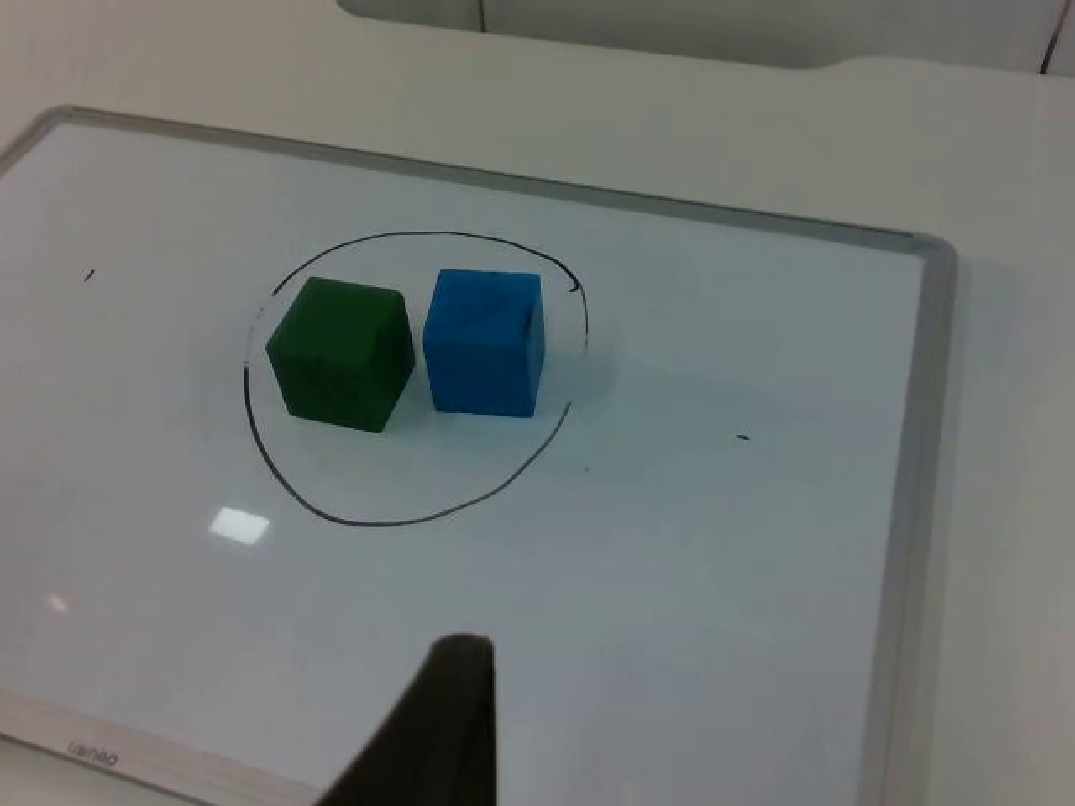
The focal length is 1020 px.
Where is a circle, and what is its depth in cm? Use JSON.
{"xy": [434, 462], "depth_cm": 47.7}
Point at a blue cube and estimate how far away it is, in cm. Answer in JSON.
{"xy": [482, 336], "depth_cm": 45.4}
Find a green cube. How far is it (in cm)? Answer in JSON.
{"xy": [341, 351], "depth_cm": 45.8}
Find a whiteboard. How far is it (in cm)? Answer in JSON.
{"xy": [677, 549], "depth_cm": 44.0}
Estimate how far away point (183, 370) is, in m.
0.527
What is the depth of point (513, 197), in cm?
60.8
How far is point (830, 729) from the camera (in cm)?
38.4
